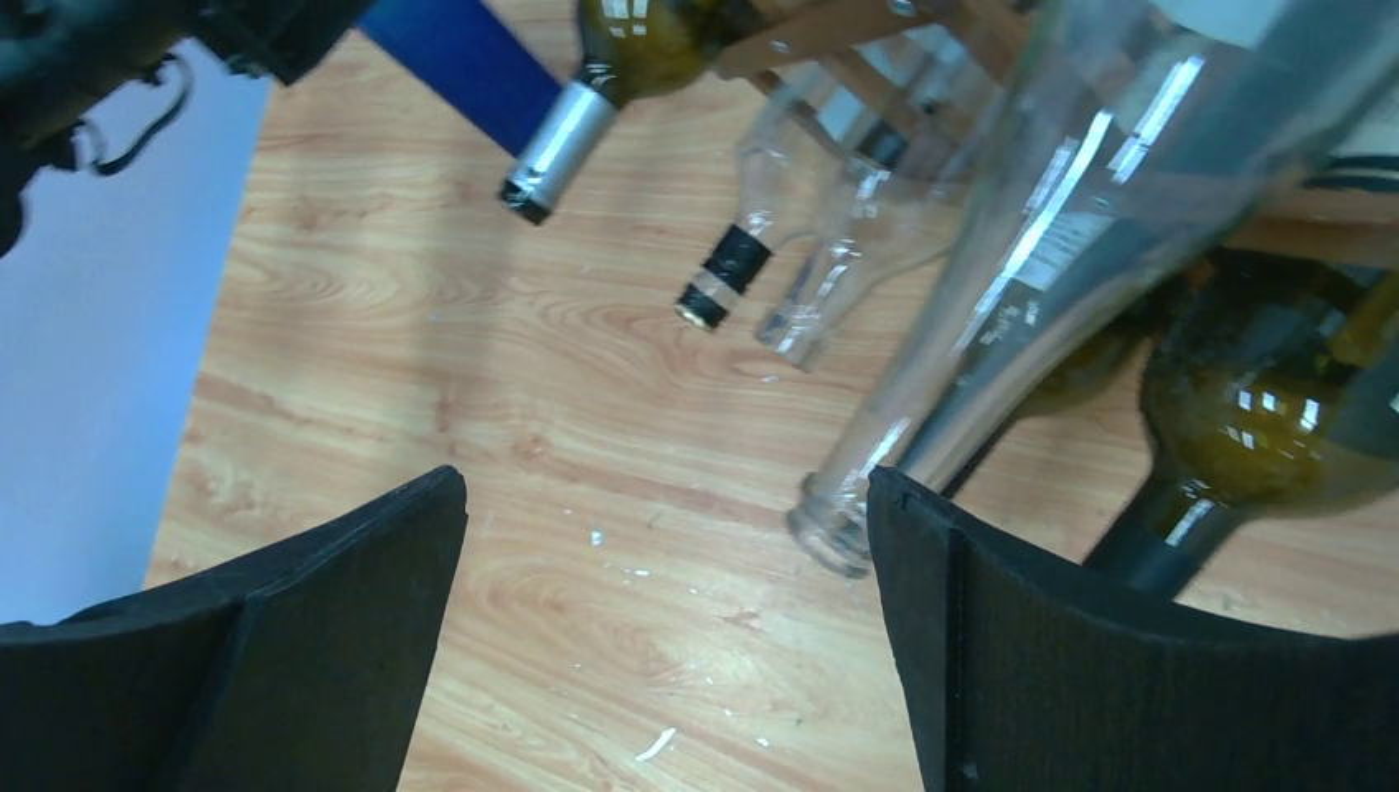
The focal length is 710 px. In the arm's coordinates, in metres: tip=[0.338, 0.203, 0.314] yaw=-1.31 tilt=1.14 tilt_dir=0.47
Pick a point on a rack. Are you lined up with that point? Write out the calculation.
Rack: at (1328, 223)
Going straight down, the gripper lands at: (887, 531)
Offset right in the picture ≈ 0.144 m
Offset up in the picture ≈ 0.065 m
Picture right, in the arm's axes = (cos(yaw), sin(yaw)) = (cos(-1.31), sin(-1.31)) = (0.258, -0.966)
Picture up, in the arm's axes = (-sin(yaw), cos(yaw)) = (0.966, 0.258)
Move = offset right × picture right + offset up × picture up = 0.144 × (0.258, -0.966) + 0.065 × (0.966, 0.258) = (0.100, -0.122) m
Goal = tip + move = (0.338, 0.203) + (0.100, -0.122) = (0.438, 0.081) m
Length of the move = √(0.100² + (-0.122)²) = 0.158 m
Lined up (within 0.02 m)? 0.158 ≥ 0.02, so no
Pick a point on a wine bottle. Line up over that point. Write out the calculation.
Wine bottle: at (1114, 210)
Going straight down, the gripper lands at: (887, 531)
Offset right in the picture ≈ 0.097 m
Offset up in the picture ≈ 0.070 m
Picture right, in the arm's axes = (cos(yaw), sin(yaw)) = (cos(-1.31), sin(-1.31)) = (0.258, -0.966)
Picture up, in the arm's axes = (-sin(yaw), cos(yaw)) = (0.966, 0.258)
Move = offset right × picture right + offset up × picture up = 0.097 × (0.258, -0.966) + 0.070 × (0.966, 0.258) = (0.093, -0.076) m
Goal = tip + move = (0.338, 0.203) + (0.093, -0.076) = (0.431, 0.127) m
Length of the move = √(0.093² + (-0.076)²) = 0.120 m
Already lined up (within 0.02 m)? 0.120 ≥ 0.02, so no
